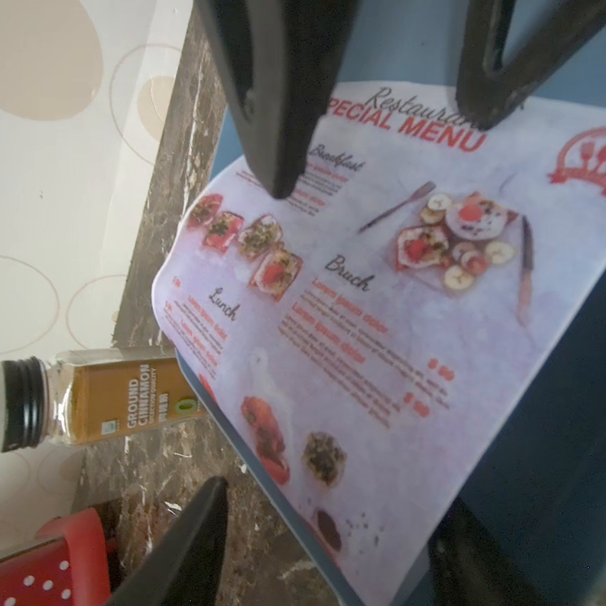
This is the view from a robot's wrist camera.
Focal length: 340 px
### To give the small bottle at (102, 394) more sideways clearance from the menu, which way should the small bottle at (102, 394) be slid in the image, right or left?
Left.

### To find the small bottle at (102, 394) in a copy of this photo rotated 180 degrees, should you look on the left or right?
Right.

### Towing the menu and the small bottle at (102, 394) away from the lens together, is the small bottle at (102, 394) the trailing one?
No.

